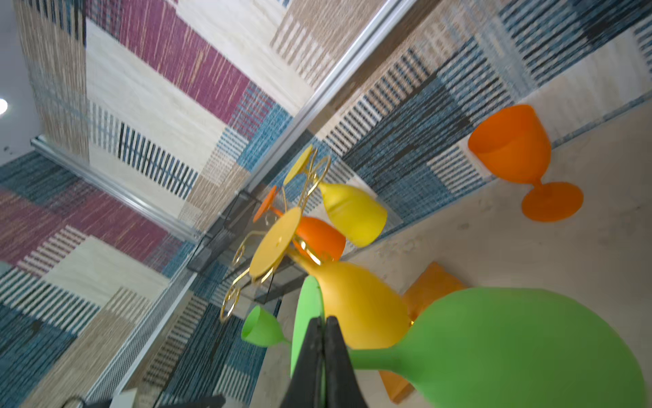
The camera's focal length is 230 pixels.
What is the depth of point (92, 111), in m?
0.596
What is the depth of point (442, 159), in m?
0.513
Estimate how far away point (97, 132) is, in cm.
64.3
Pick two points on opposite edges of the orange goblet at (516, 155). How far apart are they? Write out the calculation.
Actual size ≈ 18.5 cm
Edge pixels: (493, 115), (555, 221)
Size in the image = sqrt((555 - 493)^2 + (221 - 115)^2) = 123 px
